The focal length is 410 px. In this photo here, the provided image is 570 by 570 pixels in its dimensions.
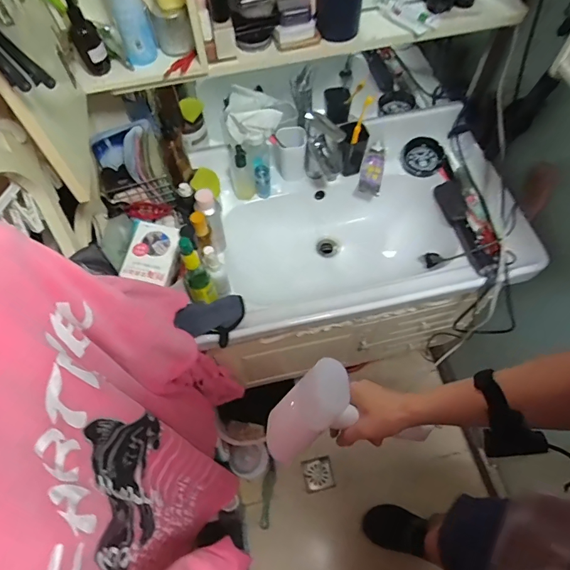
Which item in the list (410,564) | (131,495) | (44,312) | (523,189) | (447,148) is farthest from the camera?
(410,564)

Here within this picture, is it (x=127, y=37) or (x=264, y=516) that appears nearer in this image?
(x=127, y=37)

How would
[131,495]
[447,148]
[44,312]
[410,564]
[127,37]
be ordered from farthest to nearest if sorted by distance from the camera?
[410,564] → [447,148] → [127,37] → [131,495] → [44,312]

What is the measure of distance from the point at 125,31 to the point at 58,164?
1.030 feet

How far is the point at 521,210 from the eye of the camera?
989 mm

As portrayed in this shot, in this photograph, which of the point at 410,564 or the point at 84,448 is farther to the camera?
the point at 410,564

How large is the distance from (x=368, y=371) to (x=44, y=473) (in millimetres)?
1669

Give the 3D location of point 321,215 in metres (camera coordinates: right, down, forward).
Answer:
(0.100, -0.191, 1.148)

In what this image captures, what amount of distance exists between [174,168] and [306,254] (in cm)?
40.7

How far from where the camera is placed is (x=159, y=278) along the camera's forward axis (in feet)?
2.491

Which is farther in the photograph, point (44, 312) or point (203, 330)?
point (203, 330)

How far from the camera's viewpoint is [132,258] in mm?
772

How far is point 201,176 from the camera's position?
96.5 cm

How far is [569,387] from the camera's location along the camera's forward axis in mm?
445

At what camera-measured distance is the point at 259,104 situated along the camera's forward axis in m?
0.948

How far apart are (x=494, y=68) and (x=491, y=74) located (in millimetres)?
25

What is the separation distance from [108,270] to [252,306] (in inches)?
11.99

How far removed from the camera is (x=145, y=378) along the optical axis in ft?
2.190

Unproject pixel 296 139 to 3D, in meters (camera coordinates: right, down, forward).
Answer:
(0.029, -0.366, 1.053)

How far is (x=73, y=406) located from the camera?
443 millimetres

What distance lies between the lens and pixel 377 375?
1935 millimetres

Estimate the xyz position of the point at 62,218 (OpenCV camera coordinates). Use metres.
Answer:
(-0.348, -0.103, 0.648)

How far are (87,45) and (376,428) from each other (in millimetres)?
756
